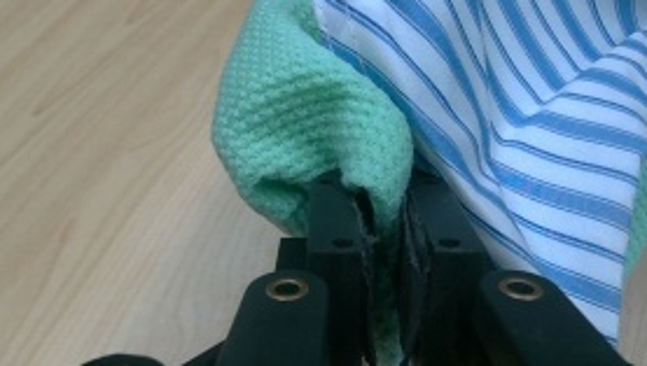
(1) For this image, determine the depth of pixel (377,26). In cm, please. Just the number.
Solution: 9.1
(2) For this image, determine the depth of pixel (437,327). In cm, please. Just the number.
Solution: 7.6
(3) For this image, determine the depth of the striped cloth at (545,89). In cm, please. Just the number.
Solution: 11.6
